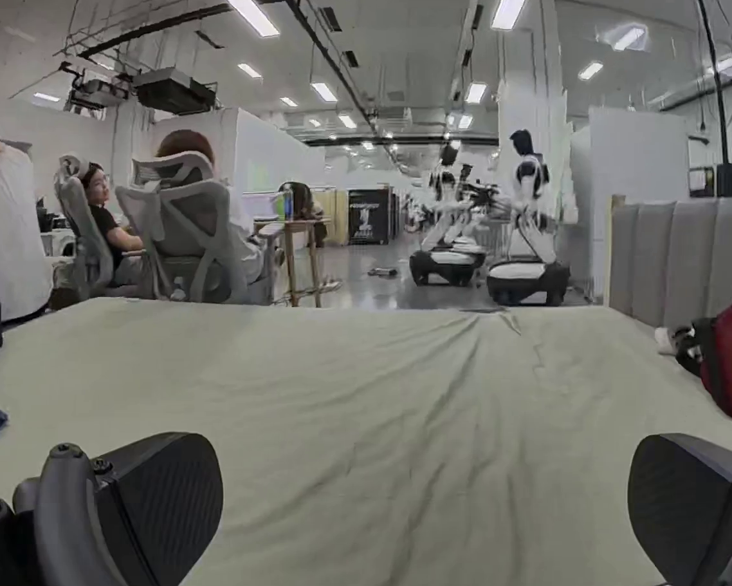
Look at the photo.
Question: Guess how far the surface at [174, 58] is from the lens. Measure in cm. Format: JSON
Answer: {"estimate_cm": 586.4}

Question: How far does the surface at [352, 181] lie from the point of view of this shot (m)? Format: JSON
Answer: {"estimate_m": 7.666}

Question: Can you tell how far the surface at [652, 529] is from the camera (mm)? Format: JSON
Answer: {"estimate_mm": 63}

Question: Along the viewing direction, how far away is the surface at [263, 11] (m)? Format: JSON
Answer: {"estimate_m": 3.618}

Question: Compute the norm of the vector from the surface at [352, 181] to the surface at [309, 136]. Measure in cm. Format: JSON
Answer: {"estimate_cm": 151.2}

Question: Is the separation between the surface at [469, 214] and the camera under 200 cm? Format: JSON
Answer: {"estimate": false}

